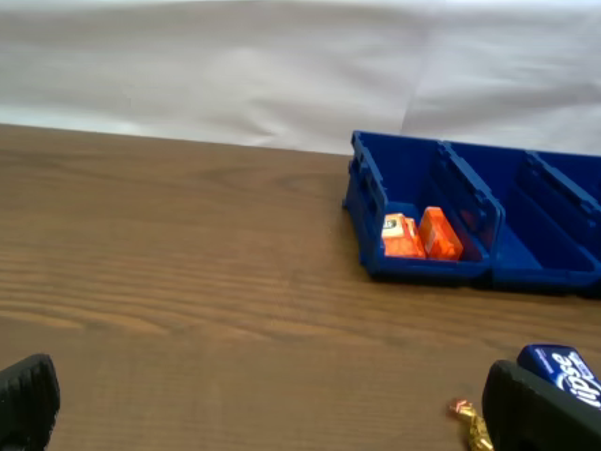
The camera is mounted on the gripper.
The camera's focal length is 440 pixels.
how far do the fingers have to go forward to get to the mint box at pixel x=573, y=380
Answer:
15.5 centimeters.
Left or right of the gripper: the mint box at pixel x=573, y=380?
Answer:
Right.
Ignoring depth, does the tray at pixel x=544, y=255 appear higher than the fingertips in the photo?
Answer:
Yes.
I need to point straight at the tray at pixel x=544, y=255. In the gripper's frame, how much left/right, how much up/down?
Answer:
25.9 centimeters right / 14.8 centimeters down.
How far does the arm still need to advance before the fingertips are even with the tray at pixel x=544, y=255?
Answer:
32.0 centimeters.
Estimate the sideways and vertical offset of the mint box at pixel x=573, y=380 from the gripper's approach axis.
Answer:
19.6 centimeters right / 14.8 centimeters down.
